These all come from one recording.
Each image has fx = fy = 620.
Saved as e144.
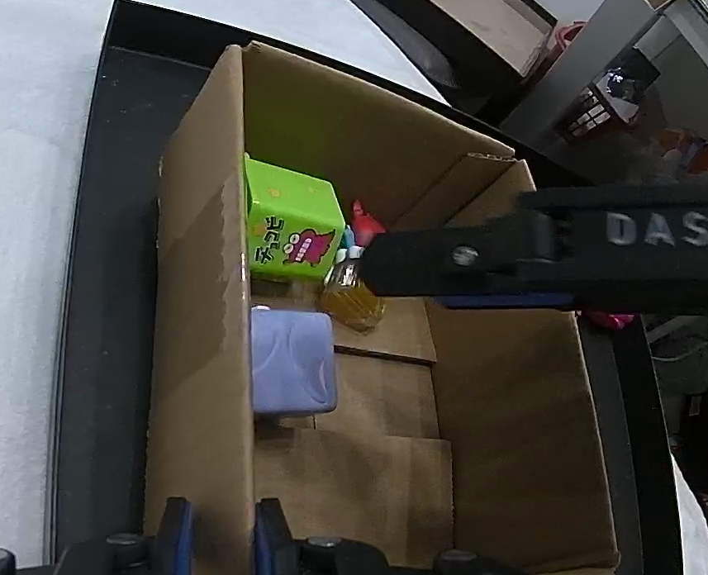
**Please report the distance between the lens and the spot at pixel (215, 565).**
Maybe 13.4 cm.

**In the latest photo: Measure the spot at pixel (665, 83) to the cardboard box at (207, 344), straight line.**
About 85.1 cm.

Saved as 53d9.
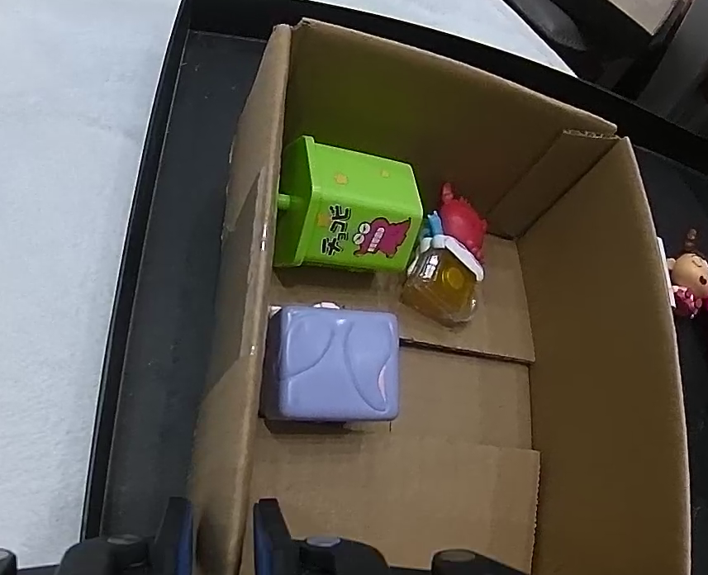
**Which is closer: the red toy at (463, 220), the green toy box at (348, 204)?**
That's the green toy box.

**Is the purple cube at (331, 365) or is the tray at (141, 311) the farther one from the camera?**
The tray, by depth.

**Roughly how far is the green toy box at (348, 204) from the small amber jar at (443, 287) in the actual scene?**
Looks like 5.8 cm.

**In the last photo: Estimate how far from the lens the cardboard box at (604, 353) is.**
Looks like 23.3 cm.

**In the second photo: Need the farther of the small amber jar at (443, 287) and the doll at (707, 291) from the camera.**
The doll lies farther out.

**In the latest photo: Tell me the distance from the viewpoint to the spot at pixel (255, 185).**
It's about 18.1 cm away.

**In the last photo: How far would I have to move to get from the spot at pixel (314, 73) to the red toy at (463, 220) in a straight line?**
Around 9.5 cm.

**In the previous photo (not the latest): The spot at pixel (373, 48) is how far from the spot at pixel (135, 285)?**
Somewhere around 32.7 cm.

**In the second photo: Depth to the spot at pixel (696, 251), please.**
39.2 cm from the camera.

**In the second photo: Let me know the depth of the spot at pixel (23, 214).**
24.9 cm from the camera.

